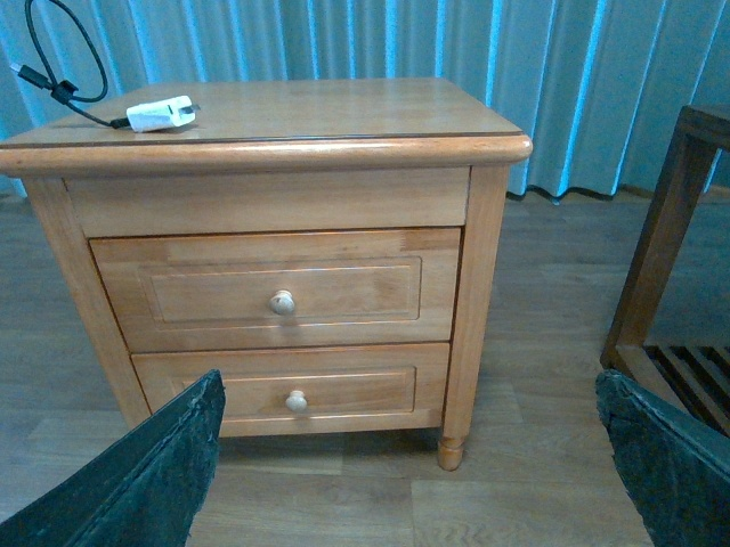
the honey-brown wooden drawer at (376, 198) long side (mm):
367
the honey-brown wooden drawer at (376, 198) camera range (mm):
428
